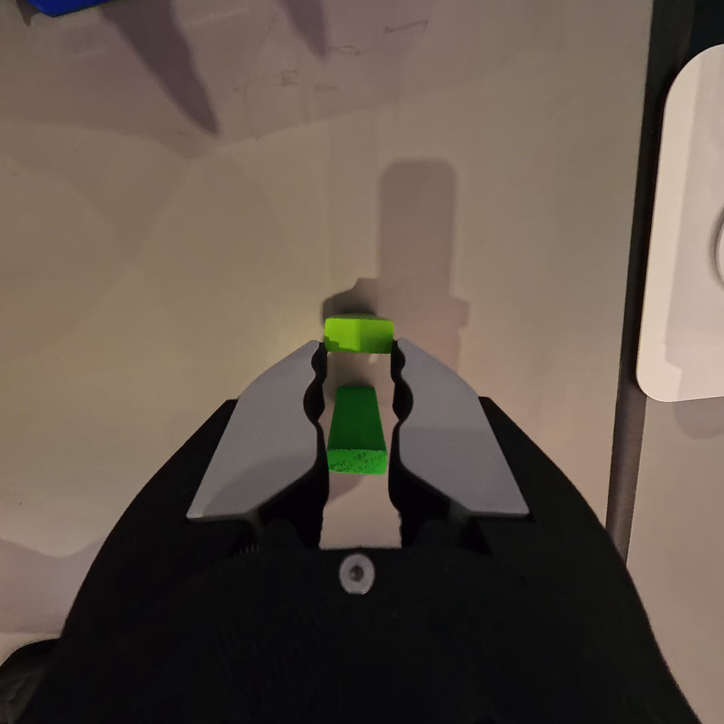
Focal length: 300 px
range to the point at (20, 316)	0.214 meters
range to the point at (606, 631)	0.047 meters
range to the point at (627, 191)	0.203 meters
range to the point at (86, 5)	0.171 meters
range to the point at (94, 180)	0.195 meters
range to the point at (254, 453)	0.076 meters
